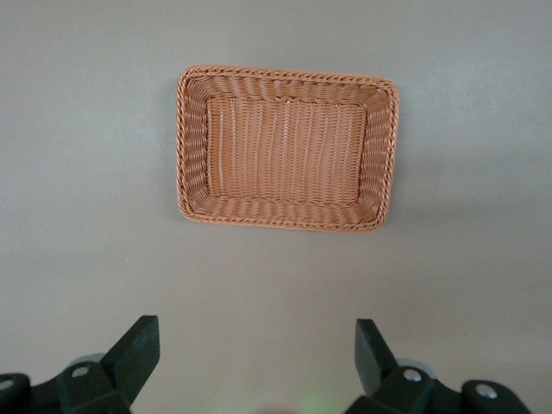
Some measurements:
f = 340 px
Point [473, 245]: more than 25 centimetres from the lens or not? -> yes
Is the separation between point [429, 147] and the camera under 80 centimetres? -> yes
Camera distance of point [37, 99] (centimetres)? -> That's 57.5 centimetres.
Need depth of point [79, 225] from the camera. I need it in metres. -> Roughly 0.619 metres from the viewpoint.
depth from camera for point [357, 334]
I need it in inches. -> Estimated at 5.7 inches.
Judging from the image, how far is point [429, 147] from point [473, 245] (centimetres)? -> 20.6 centimetres or so.
